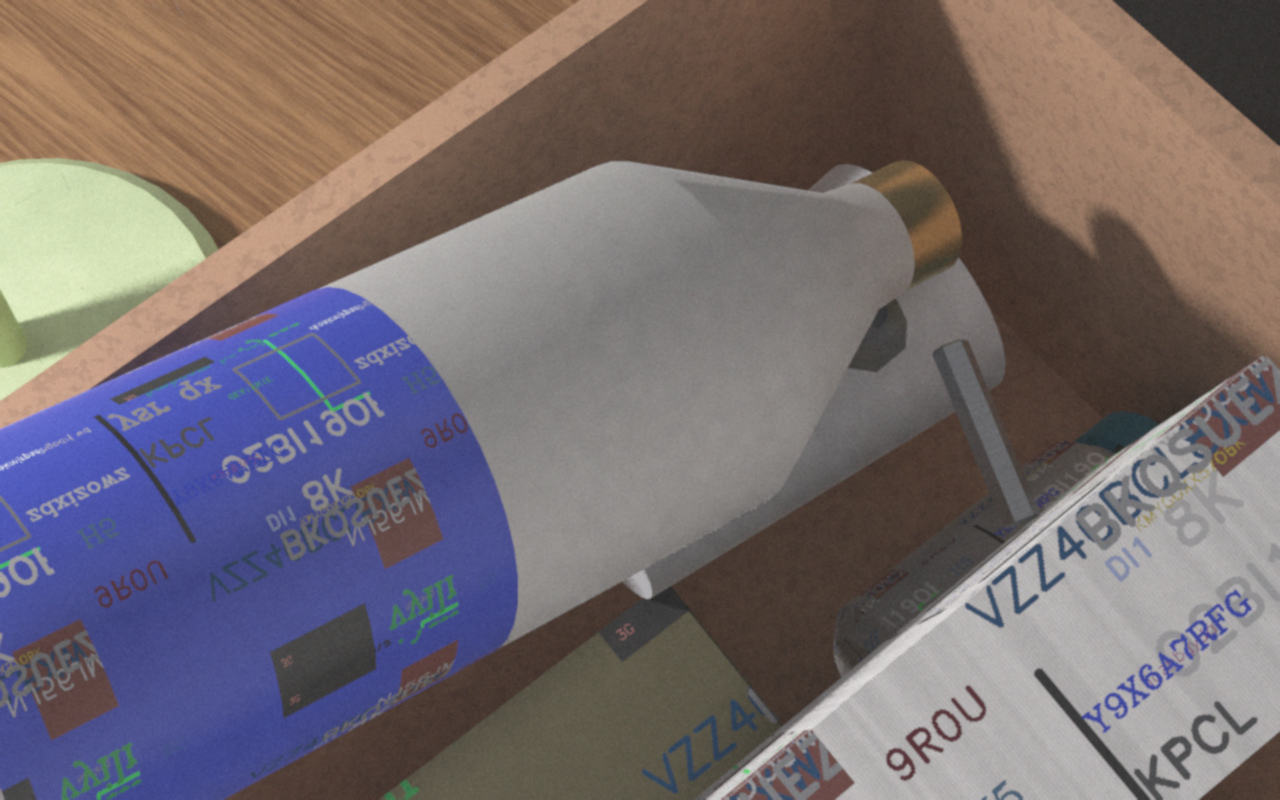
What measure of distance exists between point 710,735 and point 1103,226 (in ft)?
0.55

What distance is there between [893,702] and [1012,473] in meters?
0.17

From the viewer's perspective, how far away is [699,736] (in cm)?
64.5

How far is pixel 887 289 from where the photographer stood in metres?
0.60

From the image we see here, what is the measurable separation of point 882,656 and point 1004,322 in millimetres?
265

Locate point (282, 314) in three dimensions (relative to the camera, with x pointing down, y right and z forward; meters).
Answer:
(-0.018, -0.075, 0.524)

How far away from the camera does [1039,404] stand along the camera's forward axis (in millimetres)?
734

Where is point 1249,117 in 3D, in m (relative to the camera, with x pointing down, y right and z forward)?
(-0.111, 0.239, 0.976)

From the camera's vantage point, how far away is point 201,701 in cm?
47.7

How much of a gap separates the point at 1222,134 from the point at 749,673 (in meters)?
0.21

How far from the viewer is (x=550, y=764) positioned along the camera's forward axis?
0.64 metres

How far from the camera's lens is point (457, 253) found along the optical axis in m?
0.54

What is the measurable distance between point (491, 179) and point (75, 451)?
0.17 metres

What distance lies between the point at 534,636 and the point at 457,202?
15.3 cm

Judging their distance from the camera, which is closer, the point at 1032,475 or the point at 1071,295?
the point at 1032,475

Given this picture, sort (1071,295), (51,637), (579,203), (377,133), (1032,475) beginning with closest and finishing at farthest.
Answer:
(51,637)
(579,203)
(1032,475)
(1071,295)
(377,133)

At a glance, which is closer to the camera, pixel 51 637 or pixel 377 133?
pixel 51 637

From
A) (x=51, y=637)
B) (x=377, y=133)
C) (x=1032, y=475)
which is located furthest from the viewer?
(x=377, y=133)

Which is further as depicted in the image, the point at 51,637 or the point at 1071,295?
the point at 1071,295

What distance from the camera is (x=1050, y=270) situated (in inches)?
27.39

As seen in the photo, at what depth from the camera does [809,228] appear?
1.881 feet

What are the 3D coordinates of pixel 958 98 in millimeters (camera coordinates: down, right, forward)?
(-82, 86, 676)

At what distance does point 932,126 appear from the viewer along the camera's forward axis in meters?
0.70
